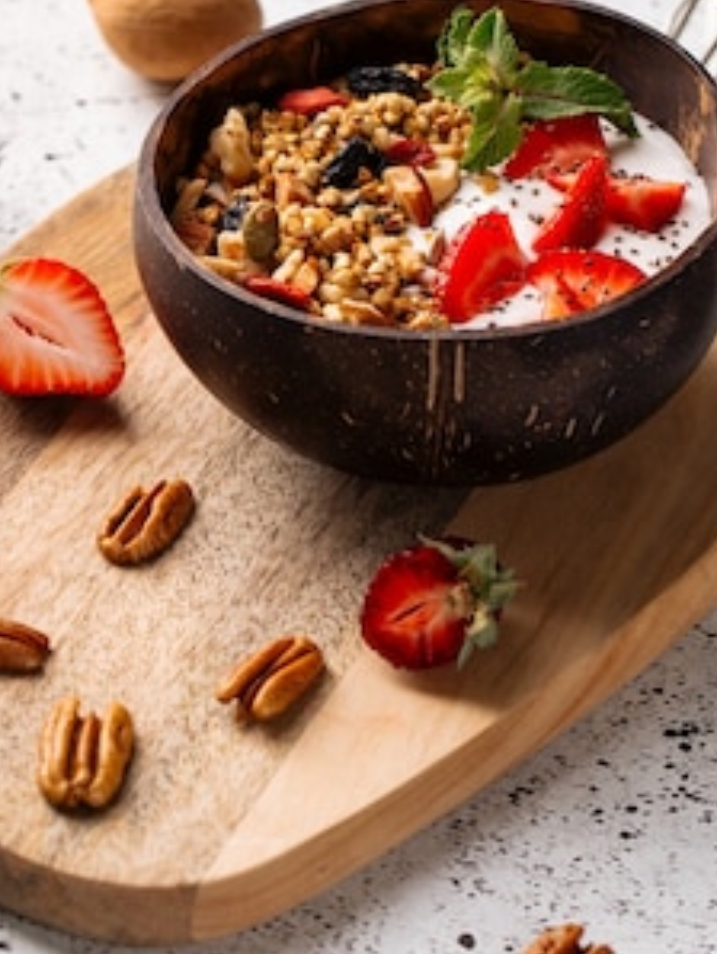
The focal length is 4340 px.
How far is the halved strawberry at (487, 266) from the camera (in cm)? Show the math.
Endpoints: (480, 215), (480, 315)
Physical size: about 2.2 cm
Apparent size = 315 - 215 = 100 px
Distance from the camera = focal length * physical size / apparent size = 4340 * 2.2 / 100 = 95.5 cm
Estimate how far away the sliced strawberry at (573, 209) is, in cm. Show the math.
Endpoints: (598, 156), (540, 256)
Physical size: about 2.5 cm
Apparent size = sqrt((598 - 540)^2 + (256 - 156)^2) = 116 px
Distance from the camera = focal length * physical size / apparent size = 4340 * 2.5 / 116 = 93.5 cm
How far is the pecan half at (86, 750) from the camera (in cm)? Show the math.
Endpoints: (79, 700), (79, 816)
Physical size: about 2.4 cm
Apparent size = 816 - 700 = 116 px
Distance from the camera = focal length * physical size / apparent size = 4340 * 2.4 / 116 = 89.8 cm
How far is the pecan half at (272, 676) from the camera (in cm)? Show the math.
Endpoints: (237, 721), (315, 642)
Physical size: about 2.3 cm
Apparent size = sqrt((315 - 237)^2 + (721 - 642)^2) = 111 px
Distance from the camera = focal length * physical size / apparent size = 4340 * 2.3 / 111 = 89.9 cm
